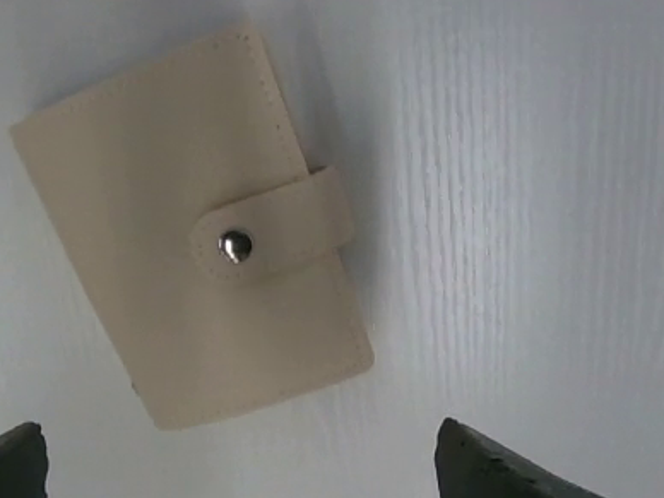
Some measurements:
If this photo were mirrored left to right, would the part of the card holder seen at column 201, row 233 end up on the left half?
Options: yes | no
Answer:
no
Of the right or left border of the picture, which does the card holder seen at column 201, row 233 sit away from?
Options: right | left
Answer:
right
